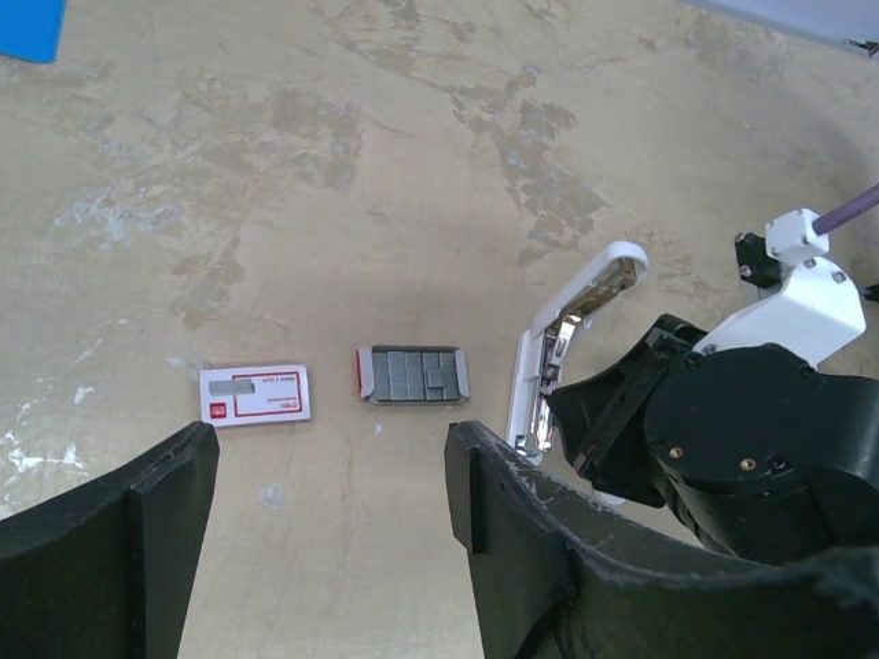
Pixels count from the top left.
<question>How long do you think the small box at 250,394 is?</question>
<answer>6.7 cm</answer>
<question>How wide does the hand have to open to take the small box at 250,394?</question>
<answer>3.6 cm</answer>
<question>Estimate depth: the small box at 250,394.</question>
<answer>37.5 cm</answer>
